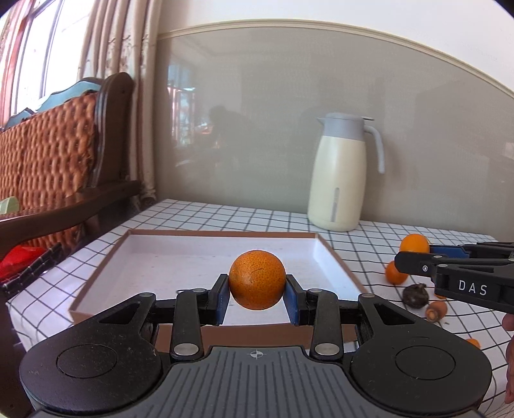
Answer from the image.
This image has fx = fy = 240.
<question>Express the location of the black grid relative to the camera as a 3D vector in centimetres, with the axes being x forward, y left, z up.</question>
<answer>(47.4, -26.2, -5.5)</answer>
